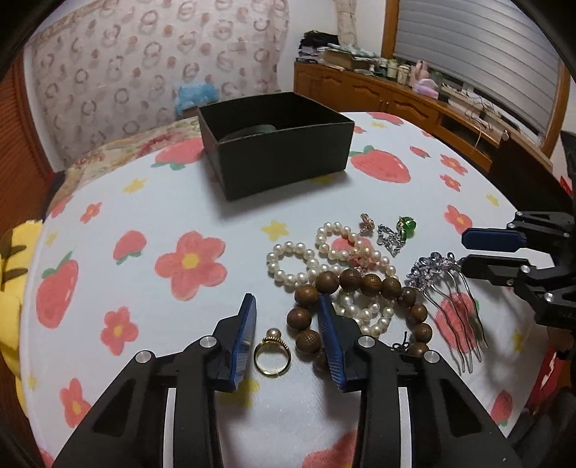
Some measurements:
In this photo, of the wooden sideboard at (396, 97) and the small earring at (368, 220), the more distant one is the wooden sideboard.
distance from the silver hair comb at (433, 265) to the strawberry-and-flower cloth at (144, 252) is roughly 21.9 cm
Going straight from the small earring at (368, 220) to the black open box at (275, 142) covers 9.5 cm.
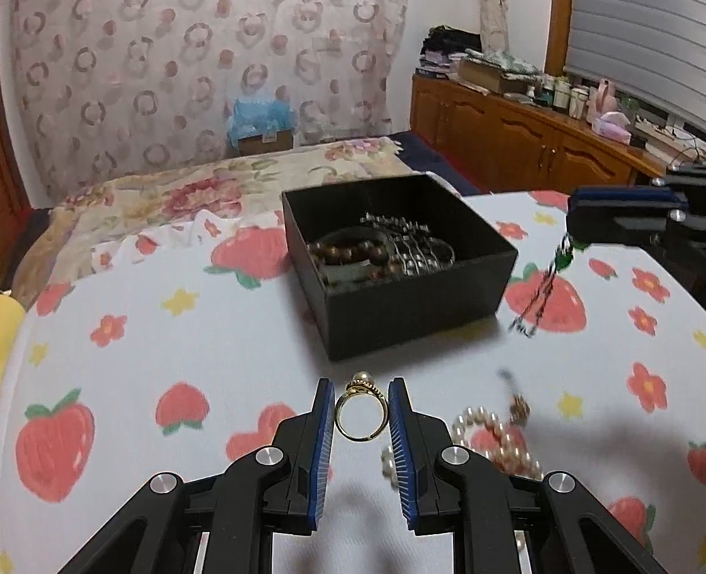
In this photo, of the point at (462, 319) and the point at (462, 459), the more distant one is the point at (462, 319).
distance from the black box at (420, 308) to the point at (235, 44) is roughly 198.6 cm
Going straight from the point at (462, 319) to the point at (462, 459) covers 16.4 cm.
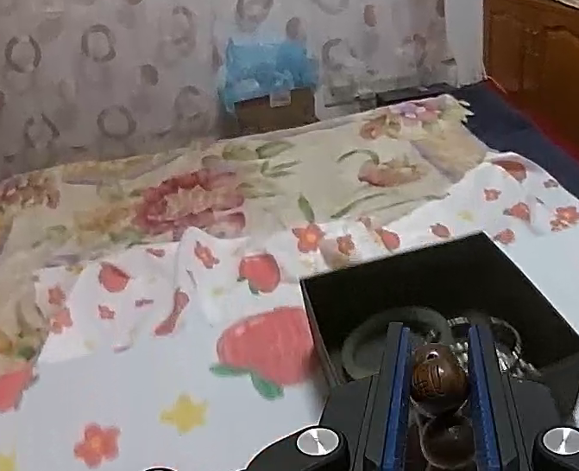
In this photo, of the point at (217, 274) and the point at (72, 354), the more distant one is the point at (217, 274).
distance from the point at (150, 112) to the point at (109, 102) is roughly 17.9 cm
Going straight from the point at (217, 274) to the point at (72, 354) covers 28.6 cm.
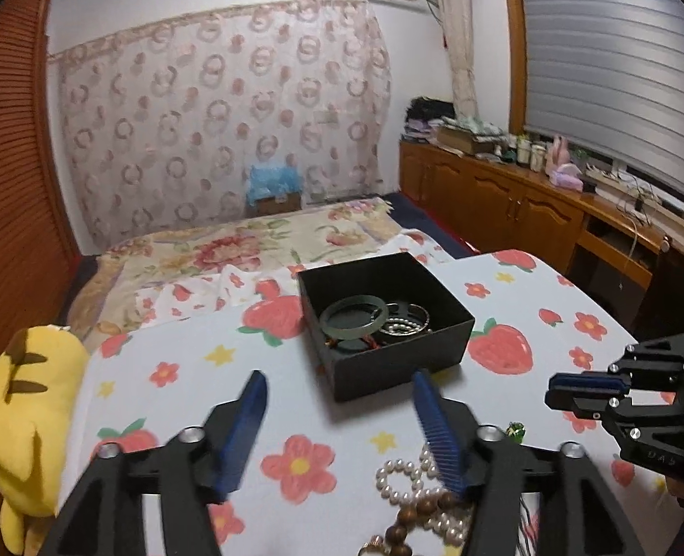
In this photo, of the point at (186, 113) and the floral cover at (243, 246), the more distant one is the point at (186, 113).
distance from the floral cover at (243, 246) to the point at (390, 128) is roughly 158.4 cm
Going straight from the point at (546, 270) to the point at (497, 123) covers 181.0 cm.
